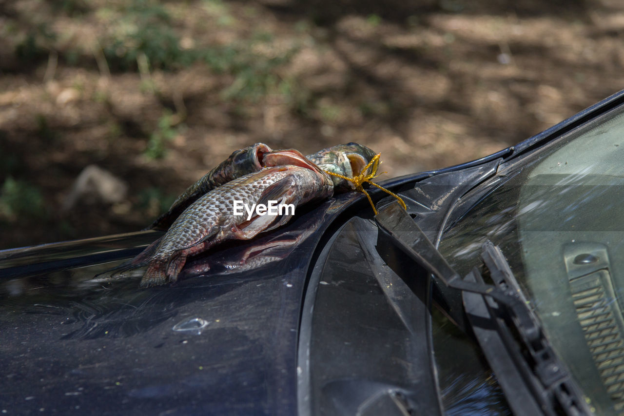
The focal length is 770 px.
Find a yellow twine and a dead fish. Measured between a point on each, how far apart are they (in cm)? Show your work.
Yellow twine: pixel (367, 180), depth ≈ 76.6 cm
Dead fish: pixel (255, 163), depth ≈ 73.3 cm
Offset across the image ≈ 11.1 cm
Depth offset = 76.6 - 73.3 = 3.3 cm
Straight-line distance = sqrt(offset across the image^2 + depth offset^2) = sqrt(11.1^2 + 3.3^2) = 11.6 cm
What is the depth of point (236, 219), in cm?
68.1
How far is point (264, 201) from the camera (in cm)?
69.5
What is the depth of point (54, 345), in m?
0.60
